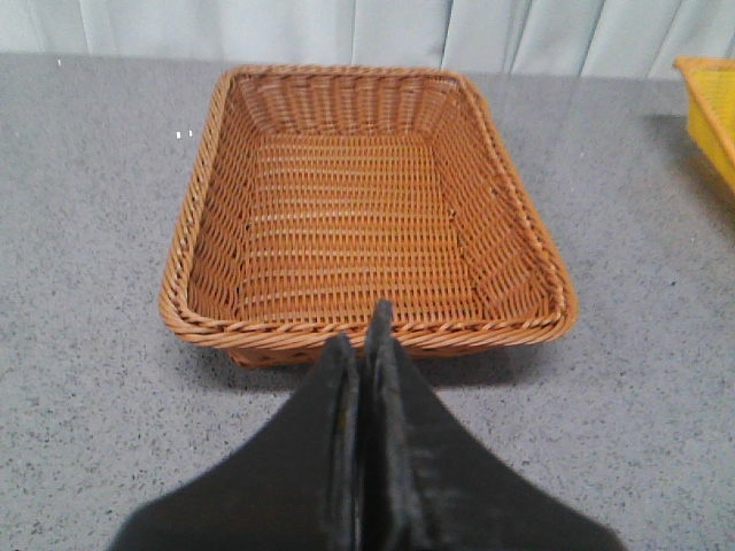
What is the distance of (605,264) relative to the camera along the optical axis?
1.521ft

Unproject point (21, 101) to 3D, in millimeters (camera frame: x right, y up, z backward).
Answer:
(-364, 156, -595)

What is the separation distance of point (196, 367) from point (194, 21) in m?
0.469

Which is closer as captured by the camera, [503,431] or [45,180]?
[503,431]

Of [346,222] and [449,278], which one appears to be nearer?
[449,278]

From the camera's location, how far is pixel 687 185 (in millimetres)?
563

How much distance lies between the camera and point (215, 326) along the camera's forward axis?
29.8 cm

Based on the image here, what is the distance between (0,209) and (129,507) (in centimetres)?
29.4

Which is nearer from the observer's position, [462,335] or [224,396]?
[462,335]

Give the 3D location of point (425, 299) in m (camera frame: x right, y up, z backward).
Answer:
(0.041, -0.035, -0.401)

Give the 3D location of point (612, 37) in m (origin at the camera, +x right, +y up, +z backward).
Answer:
(0.309, 0.269, -0.718)

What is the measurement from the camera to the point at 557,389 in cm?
36.7

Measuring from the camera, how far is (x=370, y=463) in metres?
0.091

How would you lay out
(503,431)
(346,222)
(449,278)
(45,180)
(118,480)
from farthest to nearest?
(45,180)
(346,222)
(449,278)
(503,431)
(118,480)

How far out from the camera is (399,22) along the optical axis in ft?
2.228

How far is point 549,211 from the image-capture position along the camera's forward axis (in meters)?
0.514

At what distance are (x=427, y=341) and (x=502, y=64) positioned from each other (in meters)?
0.531

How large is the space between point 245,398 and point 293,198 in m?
0.192

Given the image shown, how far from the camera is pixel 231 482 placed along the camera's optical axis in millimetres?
65

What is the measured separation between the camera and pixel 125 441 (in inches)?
12.60

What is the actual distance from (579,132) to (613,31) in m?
0.181

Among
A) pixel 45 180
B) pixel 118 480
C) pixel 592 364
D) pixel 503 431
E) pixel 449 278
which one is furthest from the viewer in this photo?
pixel 45 180

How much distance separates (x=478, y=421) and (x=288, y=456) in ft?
0.965
